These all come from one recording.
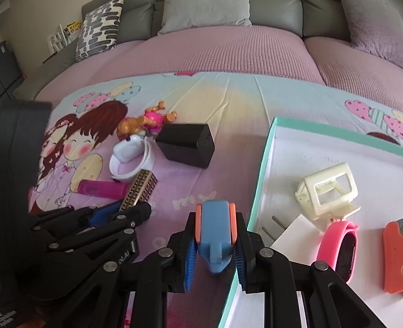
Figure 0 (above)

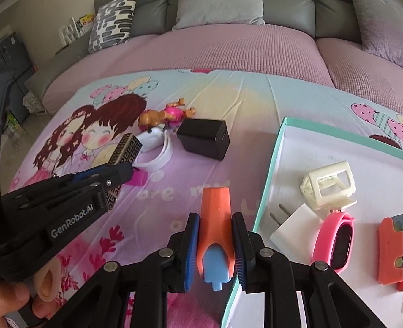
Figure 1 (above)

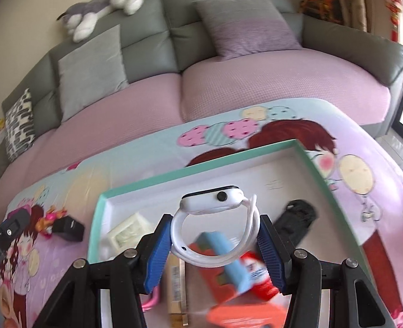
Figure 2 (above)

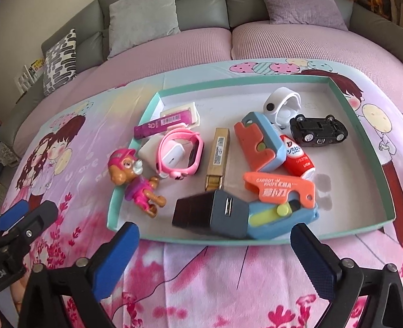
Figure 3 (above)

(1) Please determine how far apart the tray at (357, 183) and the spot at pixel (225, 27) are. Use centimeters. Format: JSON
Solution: {"estimate_cm": 95.5}
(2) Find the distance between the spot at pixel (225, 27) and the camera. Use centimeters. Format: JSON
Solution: {"estimate_cm": 75.3}
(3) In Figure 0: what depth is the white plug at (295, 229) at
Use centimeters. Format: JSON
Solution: {"estimate_cm": 11.0}
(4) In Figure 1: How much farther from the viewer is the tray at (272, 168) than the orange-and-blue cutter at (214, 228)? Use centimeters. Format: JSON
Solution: {"estimate_cm": 6.8}
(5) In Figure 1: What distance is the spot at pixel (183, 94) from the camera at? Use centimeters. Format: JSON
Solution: {"estimate_cm": 30.1}
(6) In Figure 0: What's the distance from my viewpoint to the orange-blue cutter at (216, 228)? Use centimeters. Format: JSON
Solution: {"estimate_cm": 9.8}
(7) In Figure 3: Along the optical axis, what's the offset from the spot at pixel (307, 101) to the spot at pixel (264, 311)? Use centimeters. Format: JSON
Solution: {"estimate_cm": -12.2}
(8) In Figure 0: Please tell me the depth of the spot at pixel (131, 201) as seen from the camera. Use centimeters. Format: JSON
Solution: {"estimate_cm": 16.4}
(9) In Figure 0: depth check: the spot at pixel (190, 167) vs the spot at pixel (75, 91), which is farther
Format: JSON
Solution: {"estimate": "spot at pixel (75, 91)"}
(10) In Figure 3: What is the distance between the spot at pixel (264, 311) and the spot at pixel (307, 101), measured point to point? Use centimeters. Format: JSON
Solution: {"estimate_cm": 27.2}
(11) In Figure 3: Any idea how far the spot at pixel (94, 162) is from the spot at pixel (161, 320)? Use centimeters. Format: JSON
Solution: {"estimate_cm": 26.0}
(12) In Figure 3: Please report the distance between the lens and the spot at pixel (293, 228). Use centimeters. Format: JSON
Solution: {"estimate_cm": 9.3}
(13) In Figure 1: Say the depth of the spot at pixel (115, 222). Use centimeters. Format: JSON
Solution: {"estimate_cm": 19.1}
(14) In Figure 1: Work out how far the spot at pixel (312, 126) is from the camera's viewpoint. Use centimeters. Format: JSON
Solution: {"estimate_cm": 18.1}
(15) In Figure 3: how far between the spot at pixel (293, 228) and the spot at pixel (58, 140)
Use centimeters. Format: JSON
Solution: {"estimate_cm": 52.7}
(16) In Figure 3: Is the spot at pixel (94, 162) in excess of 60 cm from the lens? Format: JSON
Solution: {"estimate": false}
